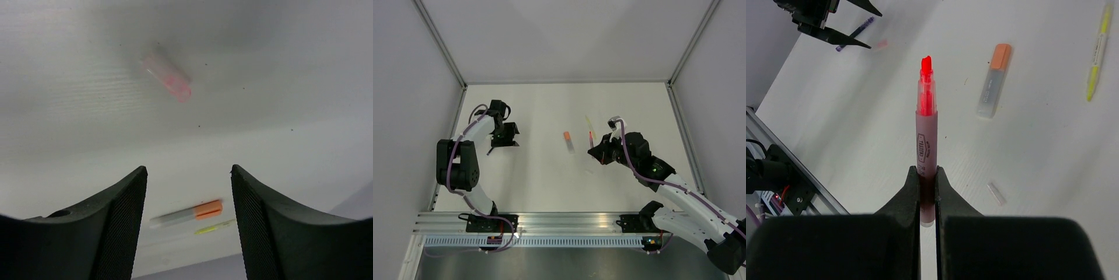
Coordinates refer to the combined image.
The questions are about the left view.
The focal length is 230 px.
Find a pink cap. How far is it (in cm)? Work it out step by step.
Location: (168, 78)
Edge pixels: (162, 83), (176, 68)
Apparent span = √((176 − 162)² + (83 − 68)²) = 21 px
Actual span ≈ 1.4 cm
Depth = focal length × actual span / apparent span = 230 × 1.4 / 21 = 15.3 cm
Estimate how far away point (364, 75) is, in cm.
19.4
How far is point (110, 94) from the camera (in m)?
0.156
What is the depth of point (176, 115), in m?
0.186
